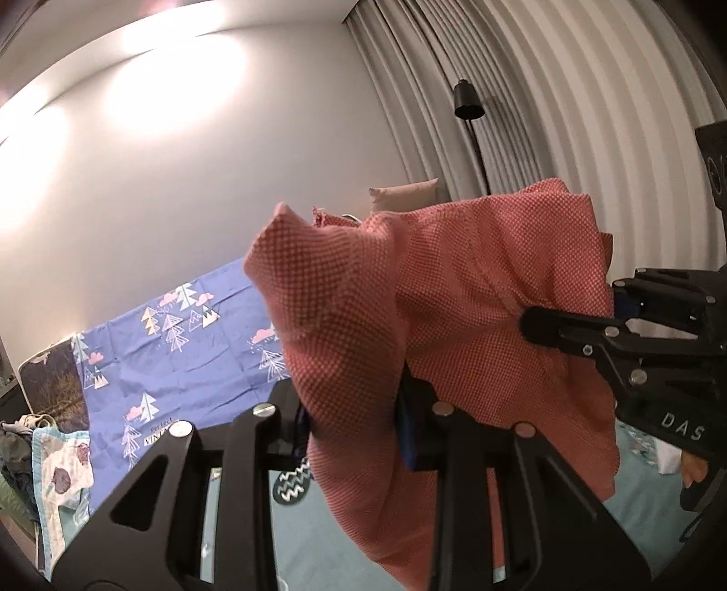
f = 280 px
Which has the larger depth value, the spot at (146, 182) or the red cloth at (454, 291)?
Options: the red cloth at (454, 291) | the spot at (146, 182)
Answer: the spot at (146, 182)
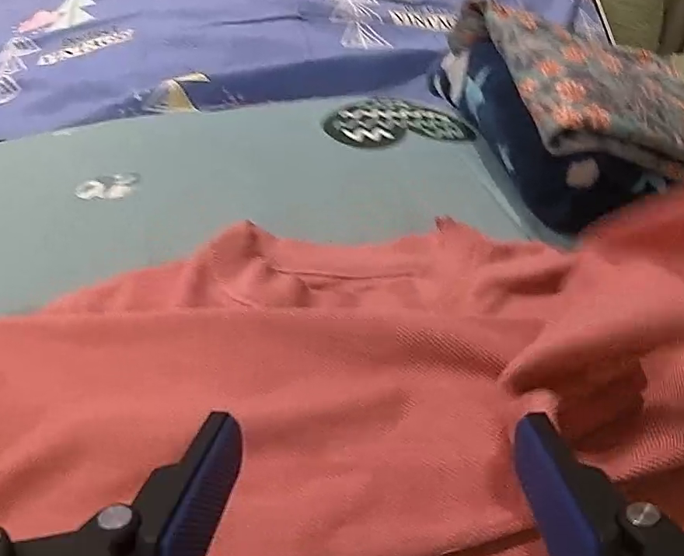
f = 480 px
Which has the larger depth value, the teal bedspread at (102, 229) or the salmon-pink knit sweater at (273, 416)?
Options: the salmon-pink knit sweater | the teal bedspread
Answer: the teal bedspread
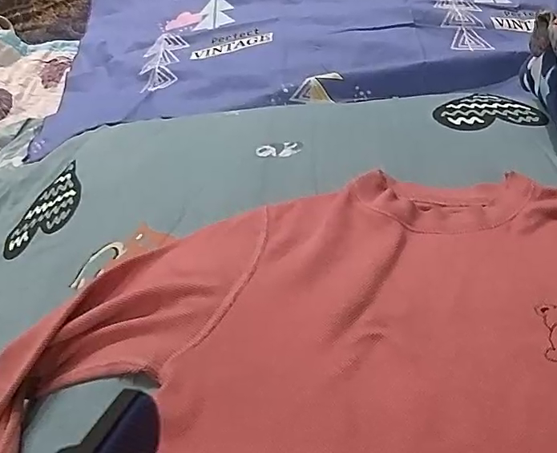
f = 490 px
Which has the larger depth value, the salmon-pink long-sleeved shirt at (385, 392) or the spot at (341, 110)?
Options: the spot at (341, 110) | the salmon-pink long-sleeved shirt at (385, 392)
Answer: the spot at (341, 110)
